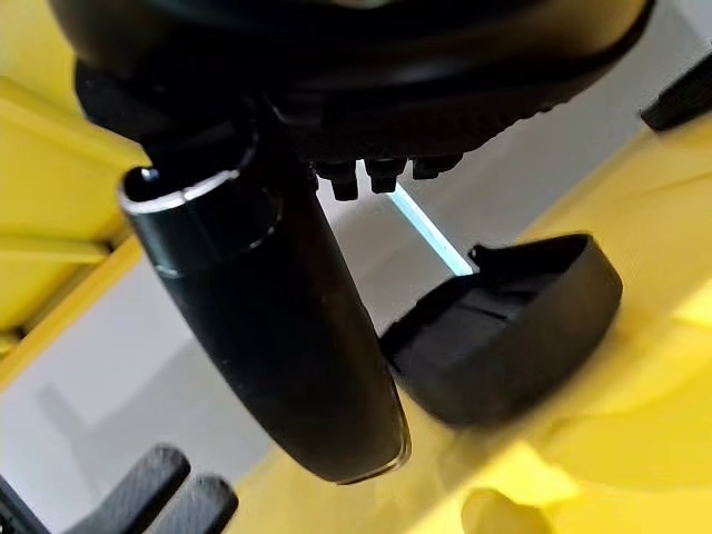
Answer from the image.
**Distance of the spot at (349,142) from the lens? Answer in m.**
0.064 m

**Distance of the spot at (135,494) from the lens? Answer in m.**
0.105 m

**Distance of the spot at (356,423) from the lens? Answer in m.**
0.086 m

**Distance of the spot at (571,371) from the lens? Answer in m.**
0.171 m

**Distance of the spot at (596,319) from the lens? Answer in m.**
0.174 m

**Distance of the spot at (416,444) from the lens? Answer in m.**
0.218 m

